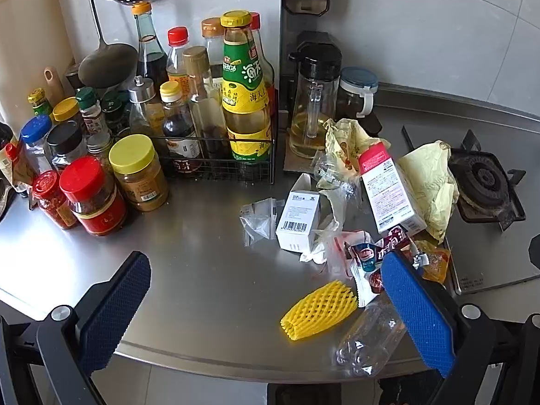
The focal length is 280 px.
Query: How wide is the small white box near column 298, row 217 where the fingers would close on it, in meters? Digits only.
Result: 0.050
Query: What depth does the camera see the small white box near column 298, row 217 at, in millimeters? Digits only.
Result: 370
